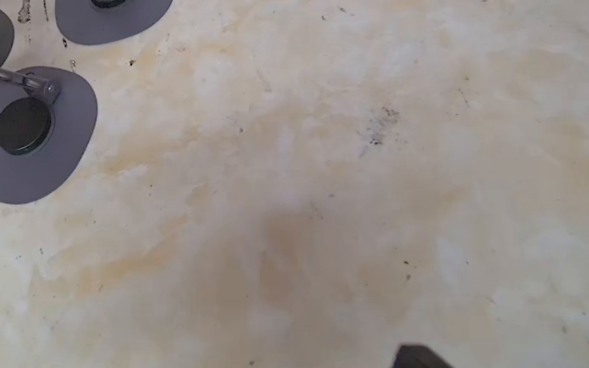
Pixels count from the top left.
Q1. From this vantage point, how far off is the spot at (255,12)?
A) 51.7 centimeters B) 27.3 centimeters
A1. B)

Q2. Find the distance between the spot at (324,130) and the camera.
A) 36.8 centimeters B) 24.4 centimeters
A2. B)

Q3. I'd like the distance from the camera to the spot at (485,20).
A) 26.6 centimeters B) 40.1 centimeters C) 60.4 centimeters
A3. A)

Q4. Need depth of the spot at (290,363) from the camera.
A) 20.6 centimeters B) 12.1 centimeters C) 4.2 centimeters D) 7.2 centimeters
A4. A)

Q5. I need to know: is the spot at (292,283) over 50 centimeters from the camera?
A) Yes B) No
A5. B)

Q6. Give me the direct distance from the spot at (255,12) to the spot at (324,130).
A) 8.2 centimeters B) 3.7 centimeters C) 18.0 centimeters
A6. A)

